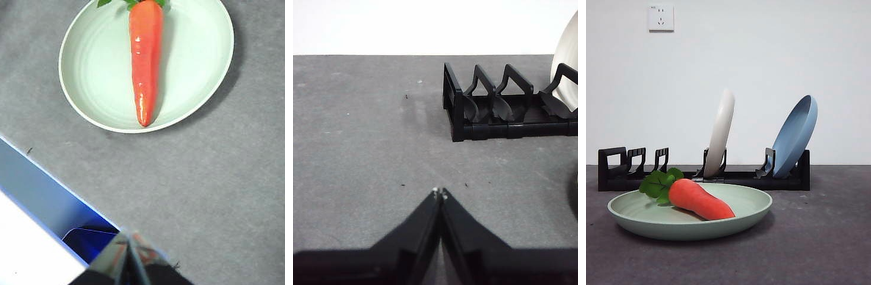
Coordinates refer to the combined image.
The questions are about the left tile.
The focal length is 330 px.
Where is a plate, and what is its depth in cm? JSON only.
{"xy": [197, 54], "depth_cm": 37.6}
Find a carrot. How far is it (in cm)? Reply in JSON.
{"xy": [145, 59], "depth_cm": 36.1}
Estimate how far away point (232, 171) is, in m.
0.336
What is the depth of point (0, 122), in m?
0.419
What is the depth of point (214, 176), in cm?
34.0
